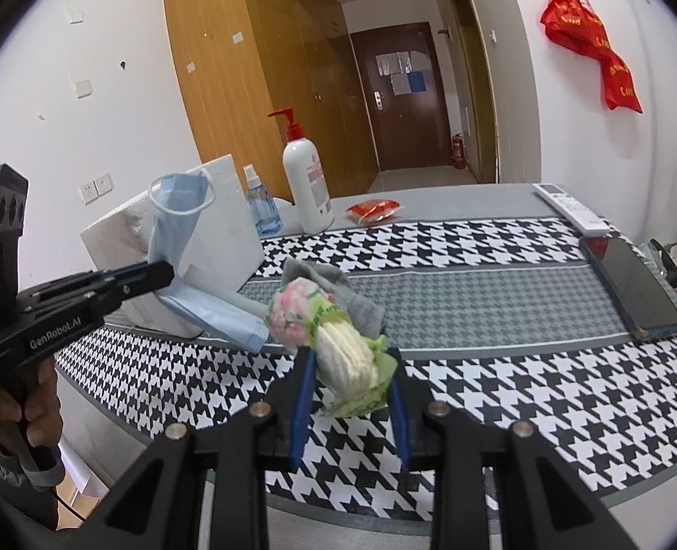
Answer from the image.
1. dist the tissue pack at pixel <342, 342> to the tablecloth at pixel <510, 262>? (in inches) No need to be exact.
10 inches
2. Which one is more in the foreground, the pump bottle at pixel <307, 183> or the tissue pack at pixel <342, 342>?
the tissue pack
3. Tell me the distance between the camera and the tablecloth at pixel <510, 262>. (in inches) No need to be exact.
10 inches
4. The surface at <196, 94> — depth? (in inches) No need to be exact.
51 inches
